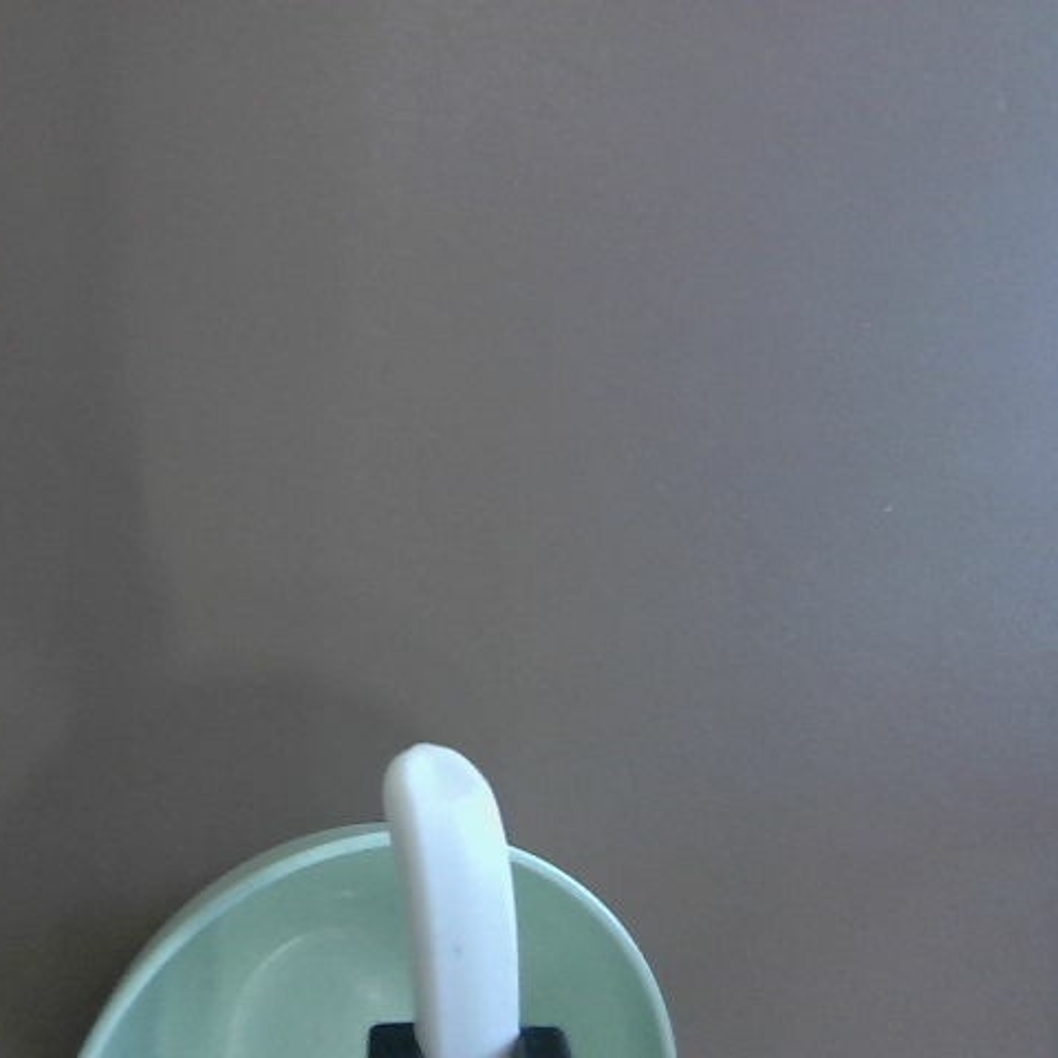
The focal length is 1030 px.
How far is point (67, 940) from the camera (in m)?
0.244
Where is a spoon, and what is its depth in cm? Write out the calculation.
Pixel: (446, 893)
Opposite edges: (409, 908), (514, 893)
Span in the image = √((514 - 409)² + (908 - 893)²) = 106 px
Physical span ≈ 1.5 cm
Distance = focal length × physical span / span in the image = 1030 × 1.5 / 106 = 14.6 cm
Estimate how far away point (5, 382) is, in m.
0.239
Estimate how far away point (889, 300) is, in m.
0.303
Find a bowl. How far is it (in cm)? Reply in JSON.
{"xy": [285, 981], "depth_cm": 25.1}
